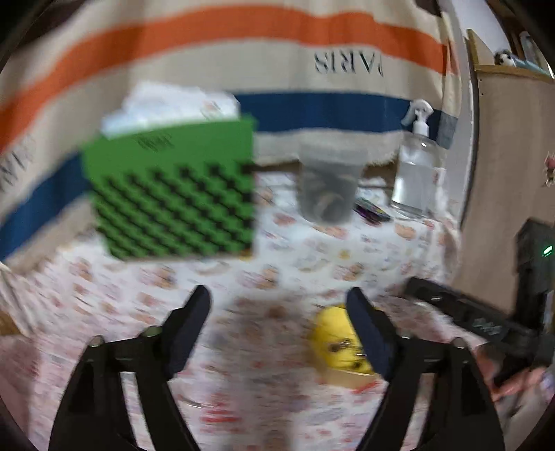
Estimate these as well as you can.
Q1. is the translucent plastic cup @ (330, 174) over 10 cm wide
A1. No.

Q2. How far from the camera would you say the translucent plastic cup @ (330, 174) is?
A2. It's about 24.8 cm away.

